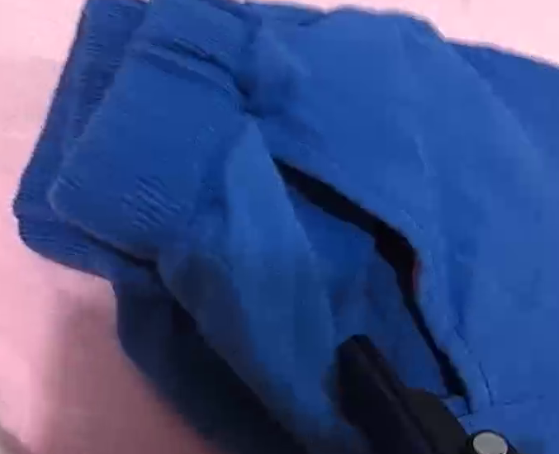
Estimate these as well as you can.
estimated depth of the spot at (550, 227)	159mm.
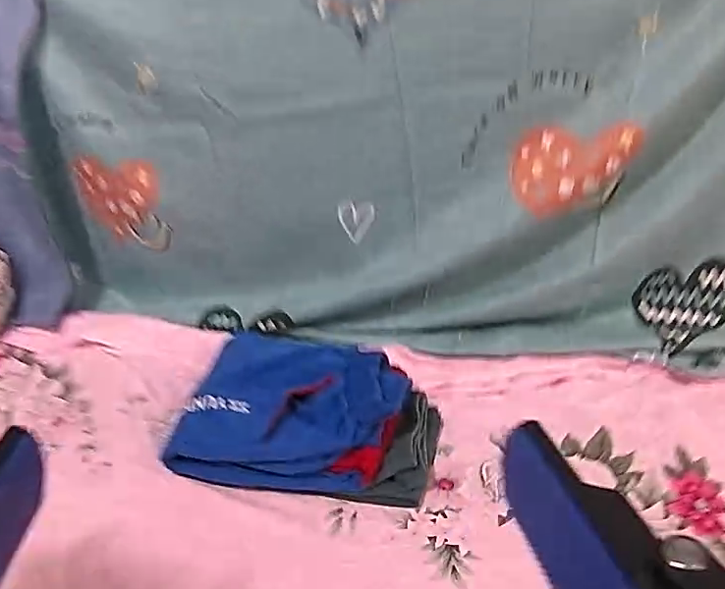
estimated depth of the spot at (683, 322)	677mm.
